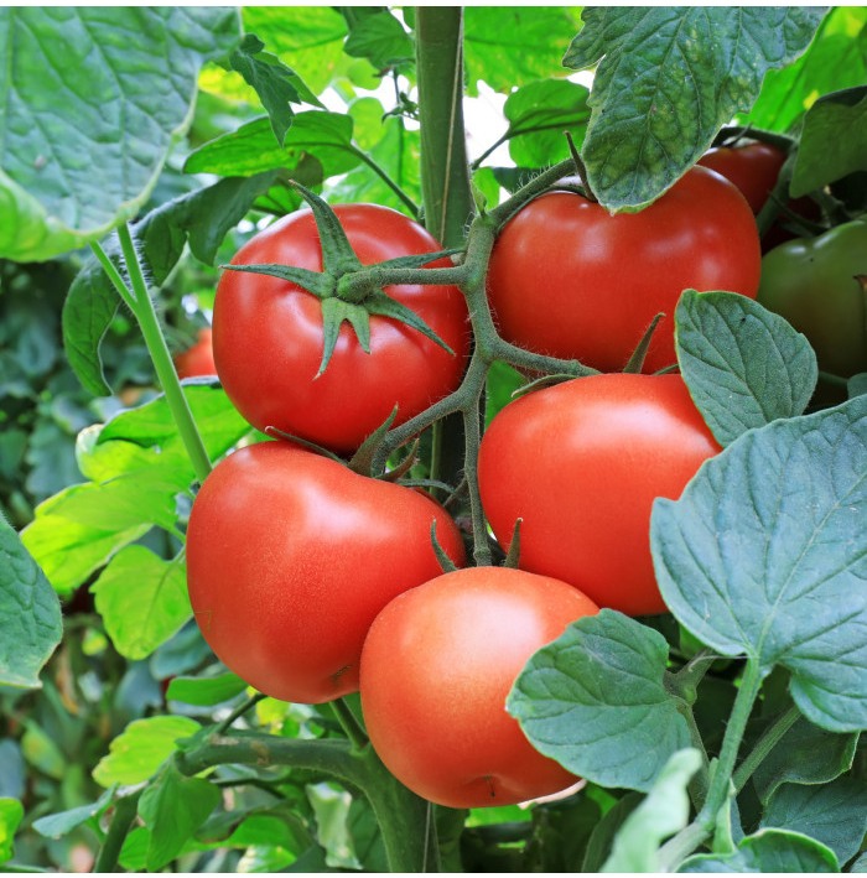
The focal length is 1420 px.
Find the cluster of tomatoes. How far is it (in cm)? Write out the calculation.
Location: (539, 463)
Edge pixels: (296, 696), (692, 171)
Apparent size = √((692 − 296)² + (696 − 171)²) = 658 px
Real size ≈ 18.0 cm
Depth = focal length × real size / apparent size = 1420 × 18.0 / 658 = 38.8 cm
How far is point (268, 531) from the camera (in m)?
0.388
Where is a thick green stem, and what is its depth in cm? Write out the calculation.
Location: (162, 359)
Edge pixels: (120, 228), (204, 478)
Apparent size = √((204 − 120)² + (478 − 228)²) = 264 px
Real size ≈ 8.7 cm
Depth = focal length × real size / apparent size = 1420 × 8.7 / 264 = 46.8 cm
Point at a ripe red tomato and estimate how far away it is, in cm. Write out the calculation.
Location: (304, 565)
Edge pixels: (209, 642), (408, 488)
Apparent size = √((408 − 209)² + (642 − 488)²) = 252 px
Real size ≈ 6.9 cm
Depth = focal length × real size / apparent size = 1420 × 6.9 / 252 = 38.9 cm
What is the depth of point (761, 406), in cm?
36.8
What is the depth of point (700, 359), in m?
0.363
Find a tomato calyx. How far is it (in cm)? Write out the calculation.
Location: (347, 282)
Edge pixels: (223, 265), (453, 354)
Apparent size = √((453 − 223)² + (354 − 265)²) = 247 px
Real size ≈ 7.0 cm
Depth = focal length × real size / apparent size = 1420 × 7.0 / 247 = 40.2 cm
